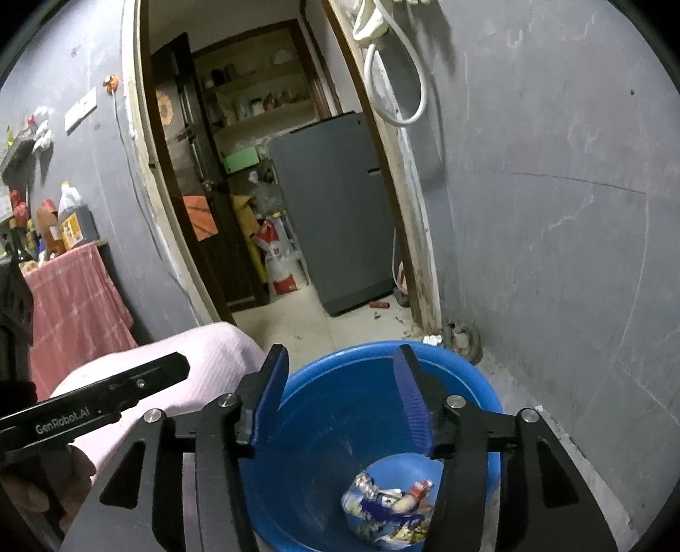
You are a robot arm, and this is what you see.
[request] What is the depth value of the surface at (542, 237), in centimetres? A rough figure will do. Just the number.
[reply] 40
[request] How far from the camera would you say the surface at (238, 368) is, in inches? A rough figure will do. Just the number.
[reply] 11
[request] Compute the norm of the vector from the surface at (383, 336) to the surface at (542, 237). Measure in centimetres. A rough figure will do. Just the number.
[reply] 72
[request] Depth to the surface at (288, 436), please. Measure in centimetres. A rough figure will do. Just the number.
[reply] 30
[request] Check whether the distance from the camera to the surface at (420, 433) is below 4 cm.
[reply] no
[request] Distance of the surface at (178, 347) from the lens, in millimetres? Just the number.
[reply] 280
